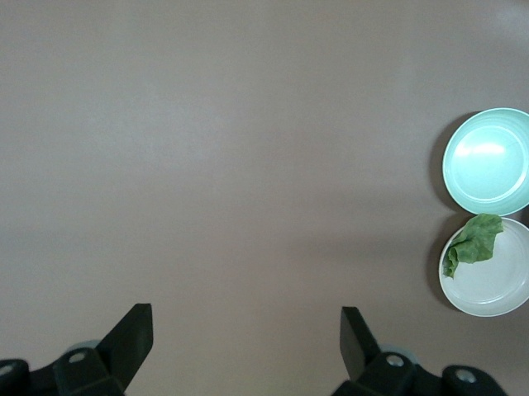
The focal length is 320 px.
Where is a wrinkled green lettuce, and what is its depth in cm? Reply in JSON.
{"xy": [473, 247], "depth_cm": 60.2}
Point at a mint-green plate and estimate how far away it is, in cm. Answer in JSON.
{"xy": [485, 161], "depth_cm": 59.8}
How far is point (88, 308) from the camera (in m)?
0.647
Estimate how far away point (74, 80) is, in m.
0.589
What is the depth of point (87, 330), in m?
0.652
